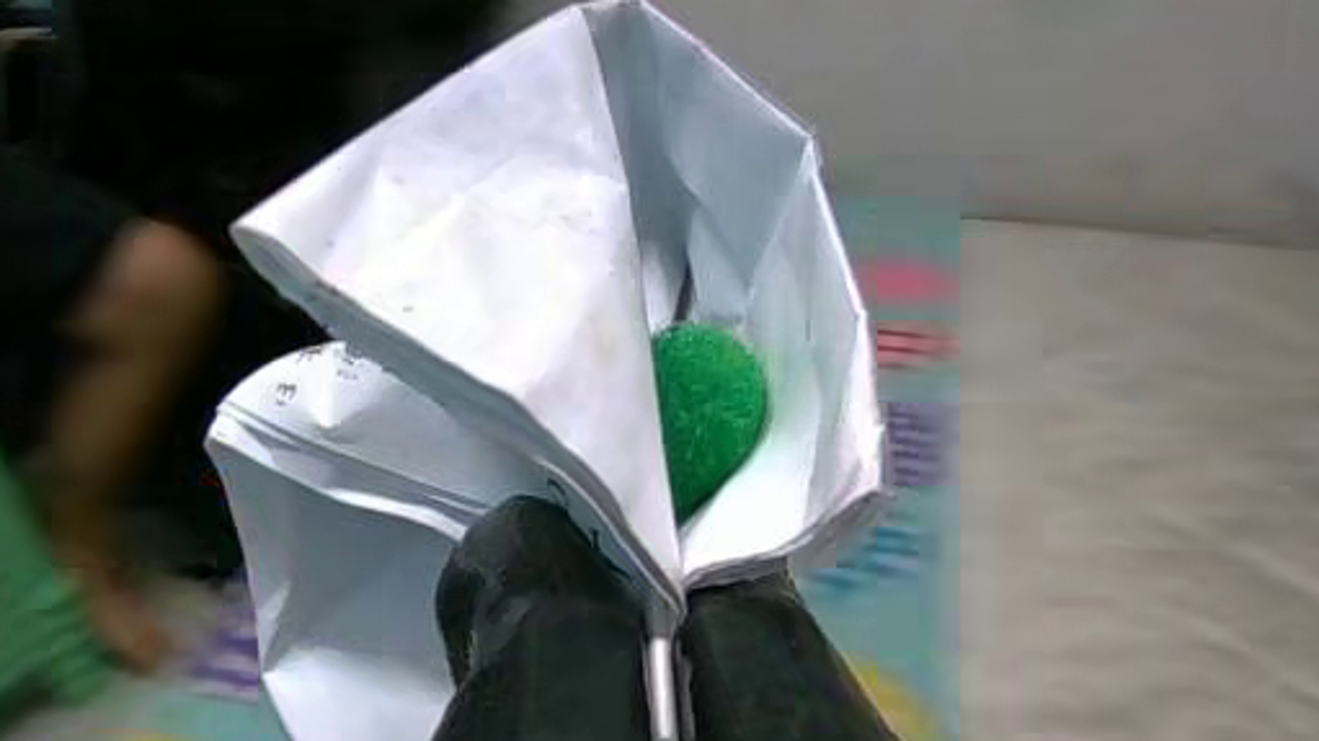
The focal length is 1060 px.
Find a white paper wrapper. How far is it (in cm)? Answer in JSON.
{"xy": [589, 192], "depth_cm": 9.5}
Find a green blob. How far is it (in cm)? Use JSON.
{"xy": [711, 383], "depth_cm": 10.2}
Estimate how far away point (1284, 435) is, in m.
0.84
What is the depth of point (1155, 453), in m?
0.82
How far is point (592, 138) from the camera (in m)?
0.10
